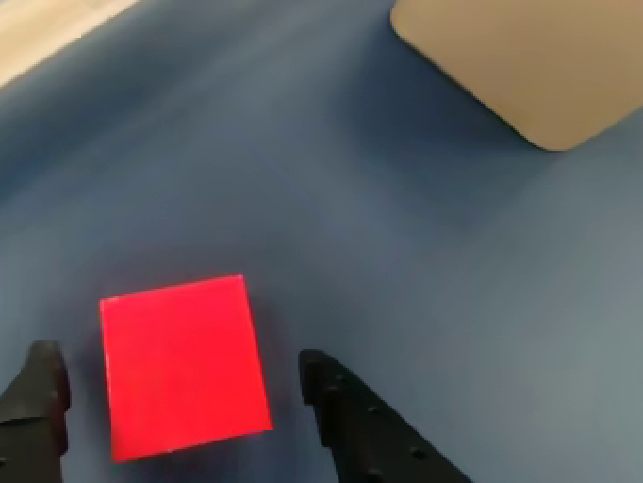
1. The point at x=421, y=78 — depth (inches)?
Maybe 8.3 inches.
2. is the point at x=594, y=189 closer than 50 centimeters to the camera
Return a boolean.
True
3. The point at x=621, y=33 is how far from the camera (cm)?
Somewhere near 15.8 centimeters.
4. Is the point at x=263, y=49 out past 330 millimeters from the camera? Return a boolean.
False
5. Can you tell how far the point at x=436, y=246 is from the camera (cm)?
That's 19.0 centimeters.
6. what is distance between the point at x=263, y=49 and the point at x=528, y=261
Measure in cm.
They're about 8.2 centimeters apart.
